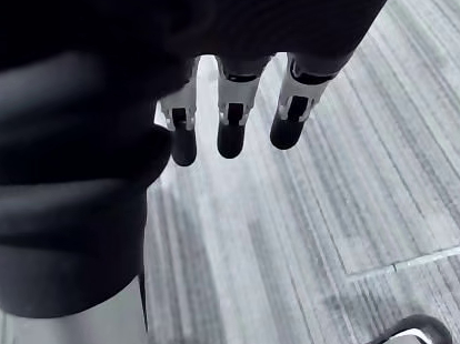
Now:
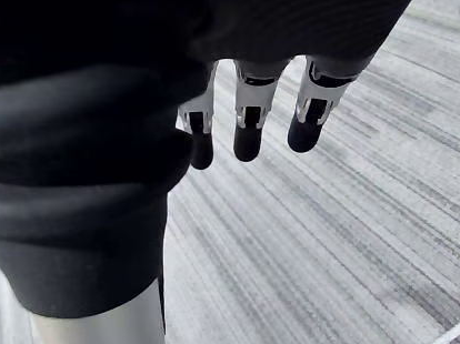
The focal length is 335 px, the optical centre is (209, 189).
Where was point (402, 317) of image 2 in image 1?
[431, 222]
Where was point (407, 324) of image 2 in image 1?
[432, 229]
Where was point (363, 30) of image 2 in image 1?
on the gripper
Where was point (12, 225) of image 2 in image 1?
on the gripper
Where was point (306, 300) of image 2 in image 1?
[344, 187]
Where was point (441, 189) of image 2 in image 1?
out of view
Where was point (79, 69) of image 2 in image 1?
on the gripper
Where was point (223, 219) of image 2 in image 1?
hidden
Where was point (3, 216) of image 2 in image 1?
on the gripper
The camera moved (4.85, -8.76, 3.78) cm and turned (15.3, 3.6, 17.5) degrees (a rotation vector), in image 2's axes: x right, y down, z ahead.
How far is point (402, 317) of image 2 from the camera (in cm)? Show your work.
Match in image 1: (431, 222)
Lens distortion: small
Without the rotation = (431, 222) rotated by (-15.3, -3.6, -17.5) degrees = (422, 245)
Parallax in y = 245 - 317 = -72 px
Pixels from centre = 245 - 189 = 56 px
Depth = (focal length · move down - pixels from centre · move ahead) / parallax = (335 · (-8.76) - 56 · 3.78) / (-72) = (-2934.6 - 211.68) / (-72) = -3146.28 / (-72) = 43.7 cm
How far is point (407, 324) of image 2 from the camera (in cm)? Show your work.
Match in image 1: (432, 229)
Lens distortion: small
Without the rotation = (432, 229) rotated by (-15.3, -3.6, -17.5) degrees = (426, 251)
Parallax in y = 251 - 324 = -73 px
Pixels from centre = 251 - 189 = 62 px
Depth = (focal length · move down - pixels from centre · move ahead) / parallax = (335 · (-8.76) - 62 · 3.78) / (-73) = (-2934.6 - 234.36) / (-73) = -3168.96 / (-73) = 43.4 cm
